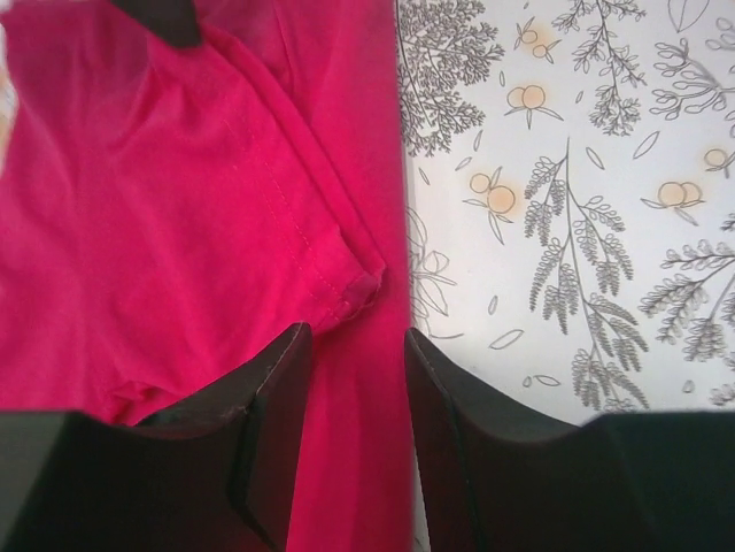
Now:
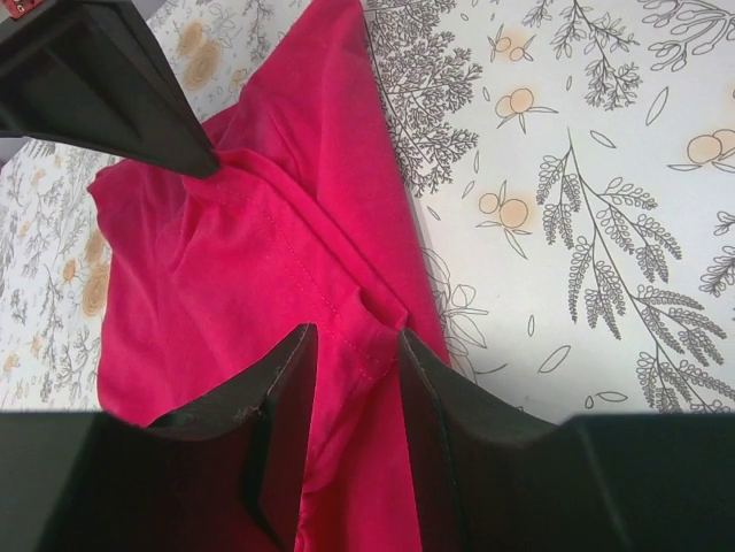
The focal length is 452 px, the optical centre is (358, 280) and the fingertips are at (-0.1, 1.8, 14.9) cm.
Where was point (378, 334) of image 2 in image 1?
[358, 279]
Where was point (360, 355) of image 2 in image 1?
[332, 295]
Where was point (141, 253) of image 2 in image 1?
[64, 116]
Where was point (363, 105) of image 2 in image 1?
[380, 45]
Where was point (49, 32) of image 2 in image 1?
out of view
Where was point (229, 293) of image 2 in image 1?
[182, 194]
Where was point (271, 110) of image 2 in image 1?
[278, 9]
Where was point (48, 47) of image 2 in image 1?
out of view
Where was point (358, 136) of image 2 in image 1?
[370, 76]
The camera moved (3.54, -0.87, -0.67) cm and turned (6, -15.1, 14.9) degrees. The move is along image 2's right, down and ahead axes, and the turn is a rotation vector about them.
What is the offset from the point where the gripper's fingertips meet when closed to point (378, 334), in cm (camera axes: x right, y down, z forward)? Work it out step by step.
In image 1: (358, 279)
Lens distortion: small
Without the rotation = (358, 279) rotated by (-6, 15.1, -14.9) degrees = (485, 311)
Shift in x = 485 - 378 = 107 px
Pixels from centre = 485 - 358 = 127 px
Depth = (focal length · move right - pixels from centre · move ahead) / shift = (452 · 3.54 - 127 · (-0.67)) / 107 = (1600.08 - (-85.09)) / 107 = 1685.17 / 107 = 15.7 cm
Right of the camera = (x - centre x) · depth / focal length = (378 - 358) · 15.7 / 452 = 0.7 cm
Down from the camera = (y - centre y) · depth / focal length = (334 - 280) · 15.7 / 452 = 1.9 cm
From the fingertips = (right, down, depth) - fingertips = (0.7, 1.9, 15.7) - (-0.1, 1.8, 14.9) = (0.8, 0.1, 0.8) cm
Between the fingers? yes
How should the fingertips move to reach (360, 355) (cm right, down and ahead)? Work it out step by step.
In image 1: (332, 295)
Lens distortion: small
Without the rotation = (332, 295) rotated by (-6, 15.1, -14.9) degrees = (463, 334)
Shift in x = 463 - 360 = 103 px
Pixels from centre = 463 - 358 = 105 px
Depth = (focal length · move right - pixels from centre · move ahead) / shift = (452 · 3.54 - 105 · (-0.67)) / 103 = (1600.08 - (-70.35)) / 103 = 1670.43 / 103 = 16.2 cm
Right of the camera = (x - centre x) · depth / focal length = (360 - 358) · 16.2 / 452 = 0.1 cm
Down from the camera = (y - centre y) · depth / focal length = (355 - 280) · 16.2 / 452 = 2.7 cm
From the fingertips = (right, down, depth) - fingertips = (0.1, 2.7, 16.2) - (-0.1, 1.8, 14.9) = (0.2, 0.9, 1.3) cm
Between the fingers? maybe
